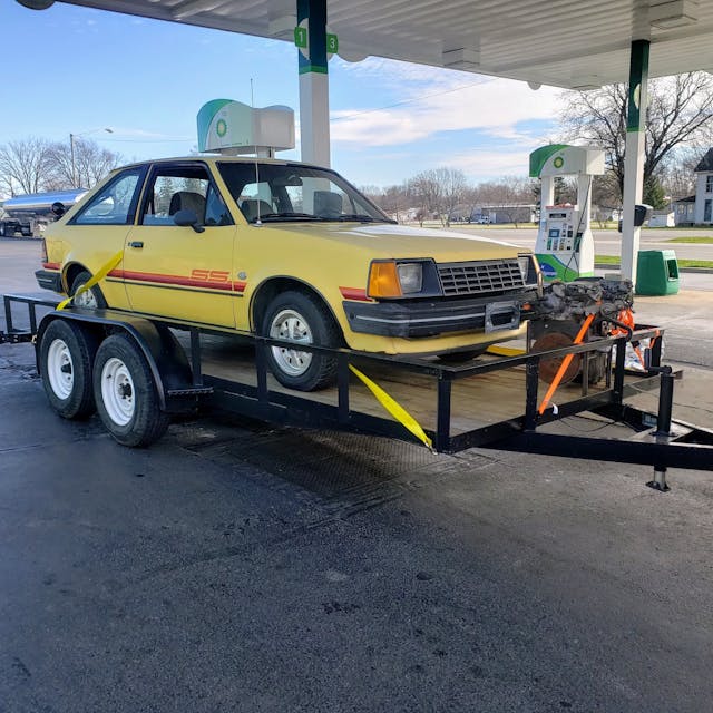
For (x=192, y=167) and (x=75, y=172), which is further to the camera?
(x=75, y=172)

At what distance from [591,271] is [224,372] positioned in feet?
36.0

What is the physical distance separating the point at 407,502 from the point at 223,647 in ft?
6.08

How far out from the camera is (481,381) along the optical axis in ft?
17.2

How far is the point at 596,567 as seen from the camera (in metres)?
3.73

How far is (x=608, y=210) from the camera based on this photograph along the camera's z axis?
7631cm

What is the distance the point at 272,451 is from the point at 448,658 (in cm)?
292

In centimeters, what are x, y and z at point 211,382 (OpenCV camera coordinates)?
(-107, 19, 528)

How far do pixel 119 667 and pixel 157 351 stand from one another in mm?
2789

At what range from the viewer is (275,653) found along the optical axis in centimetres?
299

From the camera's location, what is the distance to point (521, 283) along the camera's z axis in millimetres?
5094

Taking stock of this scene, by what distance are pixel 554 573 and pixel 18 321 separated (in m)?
12.2

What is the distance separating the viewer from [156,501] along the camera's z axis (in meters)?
4.62

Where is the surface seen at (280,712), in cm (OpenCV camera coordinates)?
(-28, 131, 264)

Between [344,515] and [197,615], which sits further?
[344,515]

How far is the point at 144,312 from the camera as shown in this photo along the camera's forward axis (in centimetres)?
621

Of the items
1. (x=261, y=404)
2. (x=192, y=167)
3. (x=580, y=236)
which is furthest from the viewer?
(x=580, y=236)

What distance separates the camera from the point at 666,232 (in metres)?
58.1

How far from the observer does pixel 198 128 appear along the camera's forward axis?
12406 mm

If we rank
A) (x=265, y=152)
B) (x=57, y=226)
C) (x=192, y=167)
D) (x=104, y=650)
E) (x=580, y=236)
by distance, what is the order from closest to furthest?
(x=104, y=650), (x=192, y=167), (x=57, y=226), (x=265, y=152), (x=580, y=236)

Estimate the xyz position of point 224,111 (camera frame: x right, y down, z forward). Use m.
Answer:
(-2.09, -3.88, 11.34)

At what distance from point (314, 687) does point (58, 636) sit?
1.19 metres

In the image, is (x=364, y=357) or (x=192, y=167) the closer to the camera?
(x=364, y=357)
